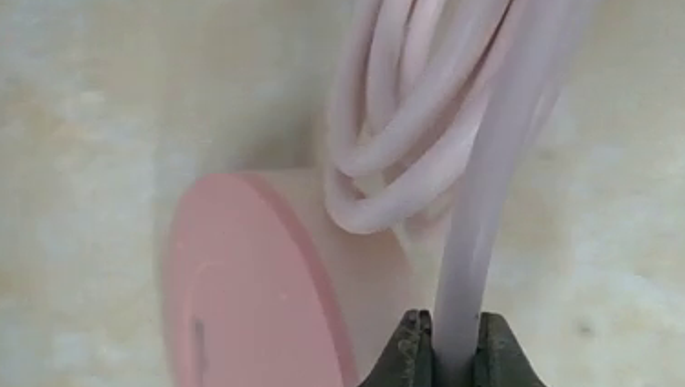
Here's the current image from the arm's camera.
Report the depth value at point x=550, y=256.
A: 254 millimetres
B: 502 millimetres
A
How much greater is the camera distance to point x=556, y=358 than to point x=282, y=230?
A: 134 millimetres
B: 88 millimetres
B
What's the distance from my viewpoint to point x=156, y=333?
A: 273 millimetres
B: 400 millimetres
A
